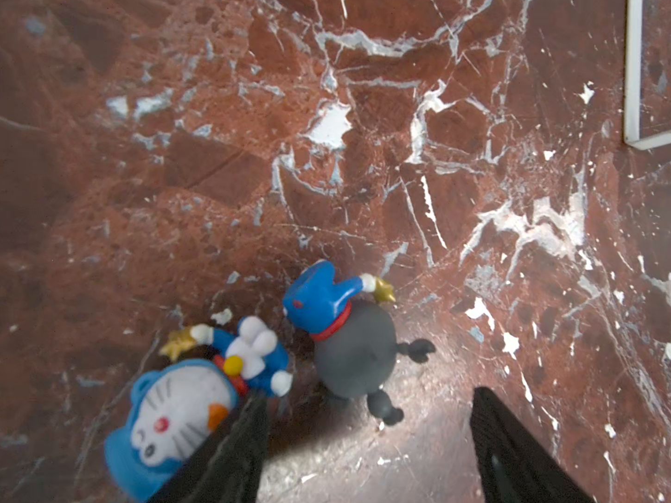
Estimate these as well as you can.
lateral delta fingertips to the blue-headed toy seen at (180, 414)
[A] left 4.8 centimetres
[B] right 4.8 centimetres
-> A
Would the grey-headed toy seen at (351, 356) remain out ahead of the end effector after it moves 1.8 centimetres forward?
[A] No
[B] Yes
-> A
